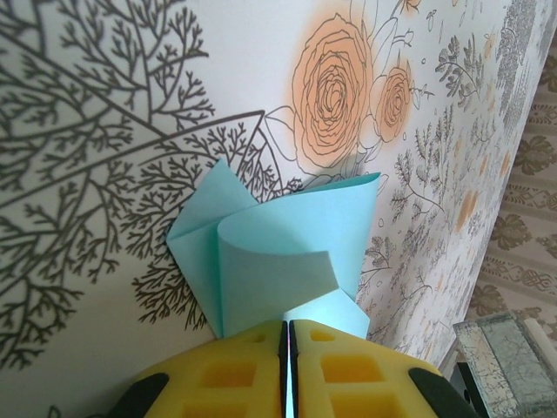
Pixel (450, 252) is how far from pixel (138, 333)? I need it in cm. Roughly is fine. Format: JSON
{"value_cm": 30}

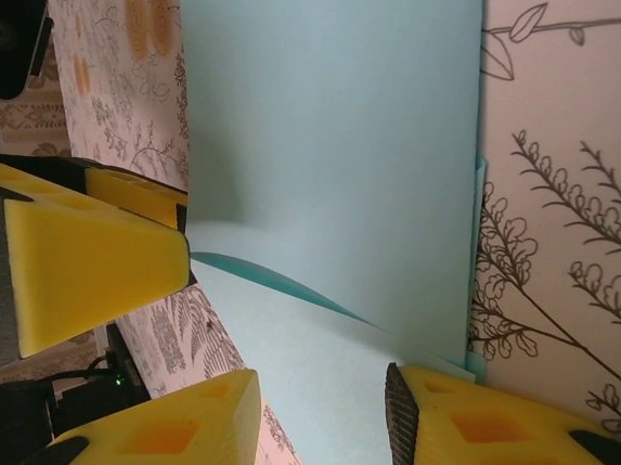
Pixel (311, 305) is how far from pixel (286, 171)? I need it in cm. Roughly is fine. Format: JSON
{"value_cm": 4}

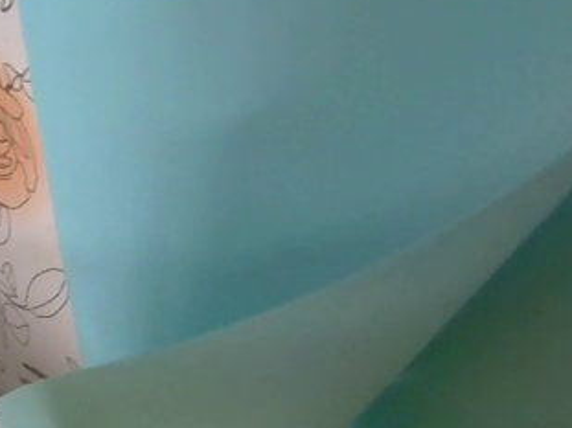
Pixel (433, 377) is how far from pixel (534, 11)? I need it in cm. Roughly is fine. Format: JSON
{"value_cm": 4}

